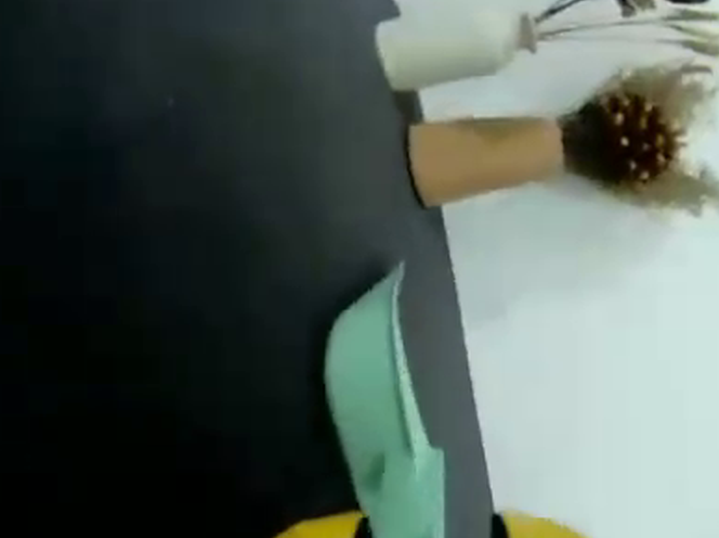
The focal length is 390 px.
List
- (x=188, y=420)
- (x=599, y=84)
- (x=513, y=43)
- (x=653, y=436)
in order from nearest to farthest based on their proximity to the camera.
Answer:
1. (x=188, y=420)
2. (x=513, y=43)
3. (x=599, y=84)
4. (x=653, y=436)

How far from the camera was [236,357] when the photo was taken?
0.10 meters

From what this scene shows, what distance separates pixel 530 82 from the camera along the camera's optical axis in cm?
42.4

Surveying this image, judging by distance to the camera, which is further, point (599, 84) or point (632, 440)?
point (632, 440)

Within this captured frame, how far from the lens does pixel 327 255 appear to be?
6.79 inches

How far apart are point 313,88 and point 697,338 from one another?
604mm

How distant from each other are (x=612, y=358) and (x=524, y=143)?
36.5 cm

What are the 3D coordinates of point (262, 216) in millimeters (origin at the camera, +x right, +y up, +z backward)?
(-33, 18, -129)

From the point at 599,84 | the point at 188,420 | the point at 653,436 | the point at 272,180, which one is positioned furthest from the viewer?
the point at 653,436

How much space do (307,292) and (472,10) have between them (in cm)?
28.9

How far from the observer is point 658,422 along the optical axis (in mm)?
466

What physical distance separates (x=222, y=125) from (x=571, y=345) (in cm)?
53.3

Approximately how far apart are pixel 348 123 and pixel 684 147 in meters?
0.45

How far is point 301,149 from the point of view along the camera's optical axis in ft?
0.53

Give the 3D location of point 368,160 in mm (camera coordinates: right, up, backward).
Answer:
(4, 70, -247)

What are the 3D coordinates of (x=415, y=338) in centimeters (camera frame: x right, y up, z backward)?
(4.1, -5.1, -28.3)

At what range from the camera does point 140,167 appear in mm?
81

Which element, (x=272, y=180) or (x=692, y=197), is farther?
(x=692, y=197)

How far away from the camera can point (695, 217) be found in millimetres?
384

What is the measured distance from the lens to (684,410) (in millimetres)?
446

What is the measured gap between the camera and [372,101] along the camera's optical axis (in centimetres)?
27.4

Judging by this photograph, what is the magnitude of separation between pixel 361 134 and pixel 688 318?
52.5 centimetres
